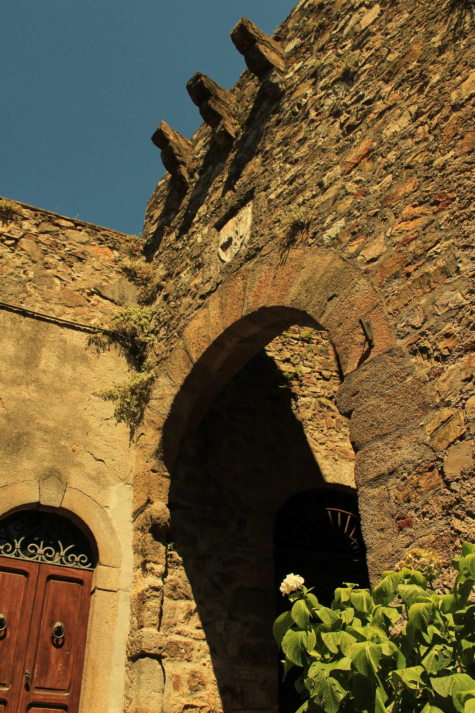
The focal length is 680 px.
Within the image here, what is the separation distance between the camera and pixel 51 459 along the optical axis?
486 centimetres

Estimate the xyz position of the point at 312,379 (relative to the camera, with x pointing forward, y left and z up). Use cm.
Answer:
(671, -73, -22)

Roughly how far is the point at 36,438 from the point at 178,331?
132 cm

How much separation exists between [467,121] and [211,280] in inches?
90.5

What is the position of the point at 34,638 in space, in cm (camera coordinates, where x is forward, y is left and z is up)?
(437, 131, -181)

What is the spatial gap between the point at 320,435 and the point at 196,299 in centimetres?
202

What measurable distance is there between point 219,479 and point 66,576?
1.46 meters

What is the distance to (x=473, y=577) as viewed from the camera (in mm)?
1916

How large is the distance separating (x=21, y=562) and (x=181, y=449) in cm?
145

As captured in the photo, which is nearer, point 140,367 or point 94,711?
point 94,711

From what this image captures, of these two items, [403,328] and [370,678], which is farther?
[403,328]

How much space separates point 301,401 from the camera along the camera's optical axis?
6471 mm

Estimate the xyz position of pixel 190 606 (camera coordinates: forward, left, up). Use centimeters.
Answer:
(485, 34, -178)

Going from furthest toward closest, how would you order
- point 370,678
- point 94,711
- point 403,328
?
point 94,711
point 403,328
point 370,678

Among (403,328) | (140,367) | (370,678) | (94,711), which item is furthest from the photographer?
(140,367)

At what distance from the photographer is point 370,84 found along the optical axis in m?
3.95

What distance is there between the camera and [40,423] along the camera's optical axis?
493 centimetres

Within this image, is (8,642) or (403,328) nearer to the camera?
(403,328)

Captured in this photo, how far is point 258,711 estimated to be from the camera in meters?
4.86

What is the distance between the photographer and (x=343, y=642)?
198cm

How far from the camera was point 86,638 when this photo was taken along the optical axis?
14.7 ft

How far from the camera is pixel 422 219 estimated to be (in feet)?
10.6

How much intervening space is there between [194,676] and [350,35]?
14.2 feet
